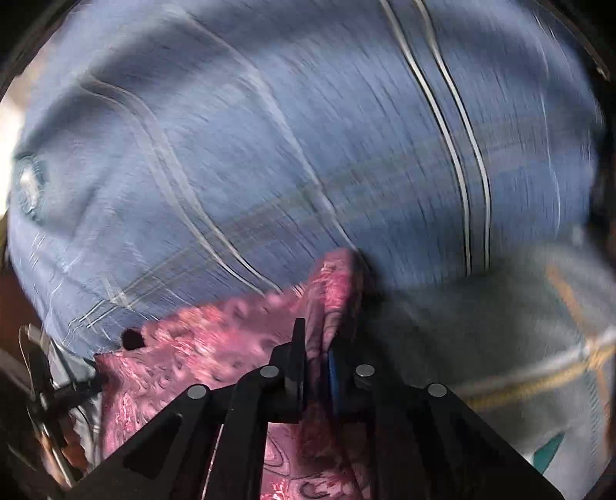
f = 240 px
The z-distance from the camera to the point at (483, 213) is 107 millimetres.
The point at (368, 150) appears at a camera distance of 100 millimetres.
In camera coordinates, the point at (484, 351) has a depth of 97 millimetres.
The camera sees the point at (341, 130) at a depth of 96 millimetres.
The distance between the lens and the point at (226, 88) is 86 millimetres.
